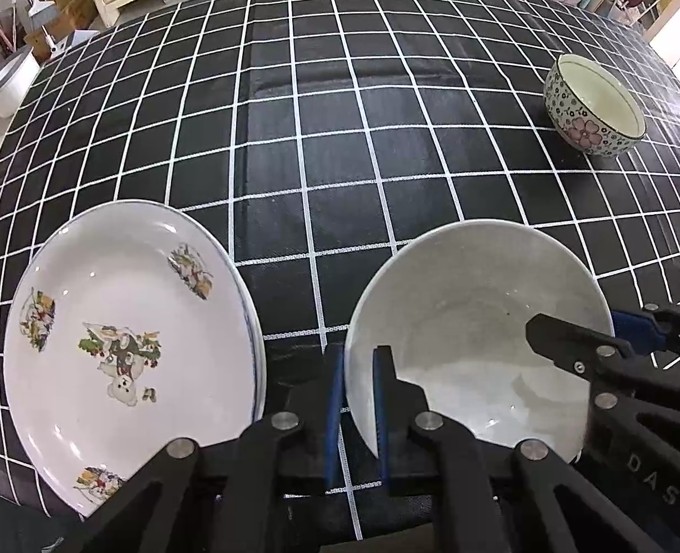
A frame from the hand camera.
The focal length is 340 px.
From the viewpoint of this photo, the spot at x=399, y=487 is 65 millimetres away.
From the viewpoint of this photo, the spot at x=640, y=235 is 219 millimetres away.
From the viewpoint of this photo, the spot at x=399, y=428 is 78 millimetres away.
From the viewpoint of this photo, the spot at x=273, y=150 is 234 millimetres away.
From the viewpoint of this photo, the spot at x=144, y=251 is 177 millimetres away.
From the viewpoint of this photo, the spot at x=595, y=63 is 212 millimetres away.
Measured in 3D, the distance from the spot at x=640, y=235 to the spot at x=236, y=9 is 499 millimetres.
